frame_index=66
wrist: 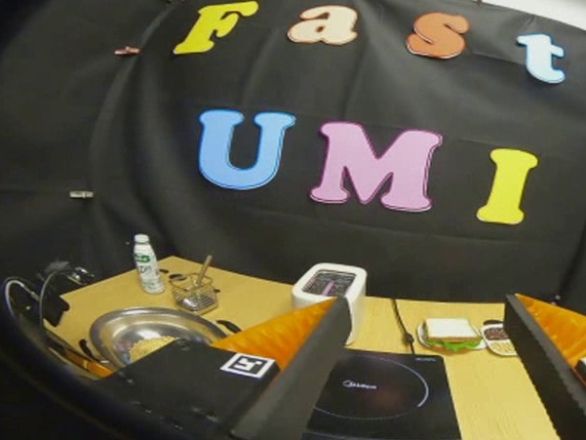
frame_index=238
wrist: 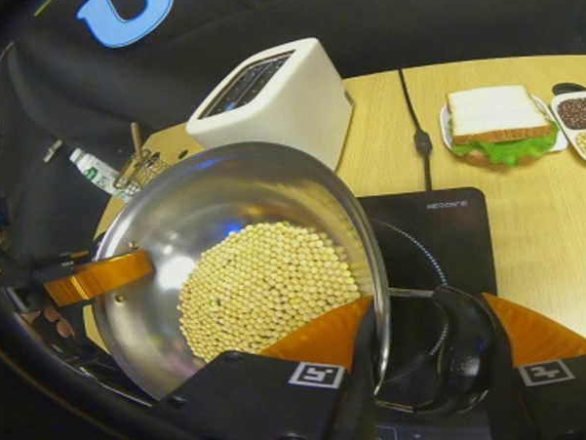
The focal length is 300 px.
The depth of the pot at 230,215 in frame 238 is 258 mm.
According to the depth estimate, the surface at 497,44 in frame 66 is 564 mm from the camera.
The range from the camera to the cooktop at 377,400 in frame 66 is 344 mm.
